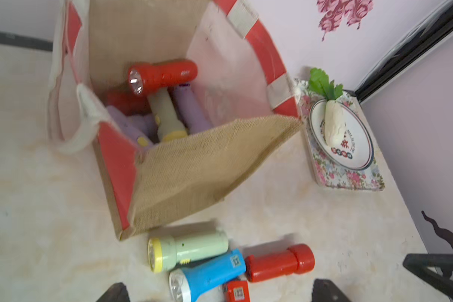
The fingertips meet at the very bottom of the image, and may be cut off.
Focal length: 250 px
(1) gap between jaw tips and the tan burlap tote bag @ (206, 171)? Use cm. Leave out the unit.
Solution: 19.2
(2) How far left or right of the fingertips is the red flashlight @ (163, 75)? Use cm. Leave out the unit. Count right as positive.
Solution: -8.6
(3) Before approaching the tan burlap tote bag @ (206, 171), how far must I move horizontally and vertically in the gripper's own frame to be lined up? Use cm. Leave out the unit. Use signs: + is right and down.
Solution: [-1.3, 5.3]
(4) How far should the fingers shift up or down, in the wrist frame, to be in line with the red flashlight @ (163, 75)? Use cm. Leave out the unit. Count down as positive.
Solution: -1.7
